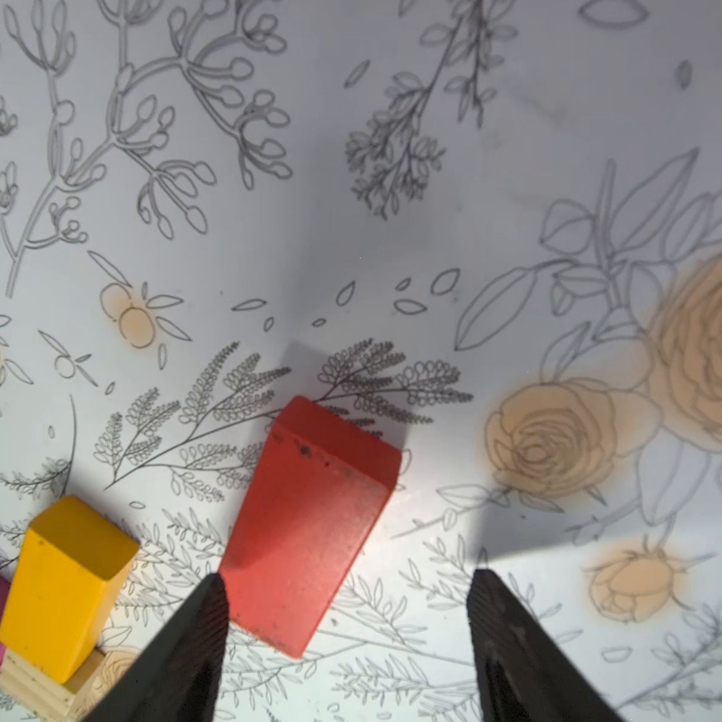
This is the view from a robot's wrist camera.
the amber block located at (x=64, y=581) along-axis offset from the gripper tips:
1.8 cm
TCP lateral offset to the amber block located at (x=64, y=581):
8.5 cm left
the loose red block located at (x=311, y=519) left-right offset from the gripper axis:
0.8 cm left
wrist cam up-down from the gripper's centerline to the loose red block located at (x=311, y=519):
1.7 cm up
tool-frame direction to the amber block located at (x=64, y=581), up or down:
down
